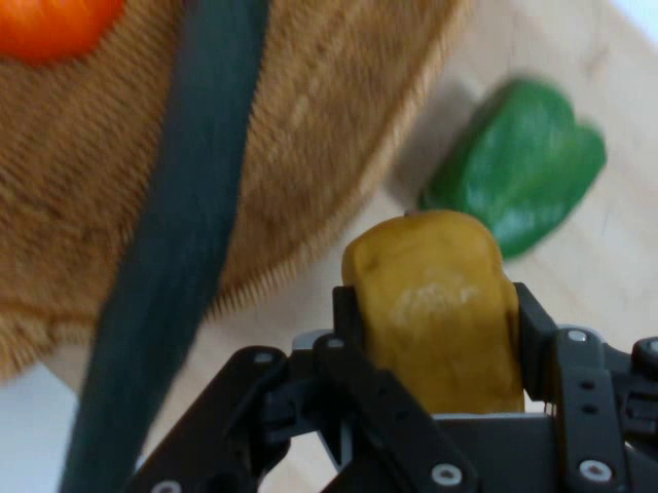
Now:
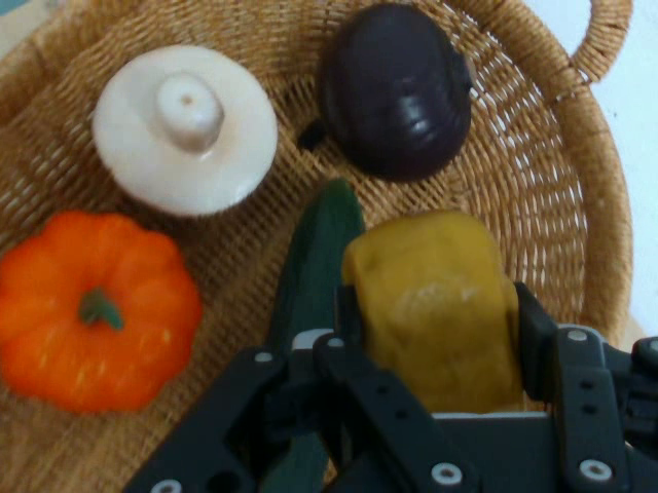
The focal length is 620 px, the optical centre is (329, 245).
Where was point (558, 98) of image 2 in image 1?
out of view
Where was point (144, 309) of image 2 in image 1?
out of view
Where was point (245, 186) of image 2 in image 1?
out of view
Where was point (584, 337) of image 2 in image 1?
on the gripper
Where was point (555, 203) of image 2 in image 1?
out of view
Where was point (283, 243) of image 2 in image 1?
out of view
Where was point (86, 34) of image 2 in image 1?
out of view
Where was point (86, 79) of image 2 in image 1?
out of view
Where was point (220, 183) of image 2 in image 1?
out of view
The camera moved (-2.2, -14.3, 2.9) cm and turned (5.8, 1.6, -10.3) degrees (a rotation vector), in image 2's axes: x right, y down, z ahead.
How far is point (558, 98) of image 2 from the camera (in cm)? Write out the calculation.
In image 1: out of view, so can't triangulate
Depth ≈ 30.4 cm
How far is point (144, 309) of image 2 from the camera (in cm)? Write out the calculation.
In image 1: out of view, so can't triangulate
Depth ≈ 24.0 cm
